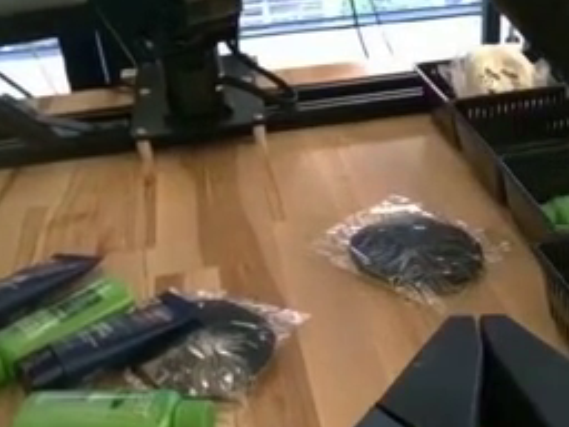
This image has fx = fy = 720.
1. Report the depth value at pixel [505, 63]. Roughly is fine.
26in or so.
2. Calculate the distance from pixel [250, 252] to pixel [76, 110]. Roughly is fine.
I'd say 14in.
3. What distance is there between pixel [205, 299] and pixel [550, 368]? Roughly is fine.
Roughly 17in.
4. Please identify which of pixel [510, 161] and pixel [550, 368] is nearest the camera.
Pixel [550, 368], by the look of it.
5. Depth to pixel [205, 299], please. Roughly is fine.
Close to 19in.
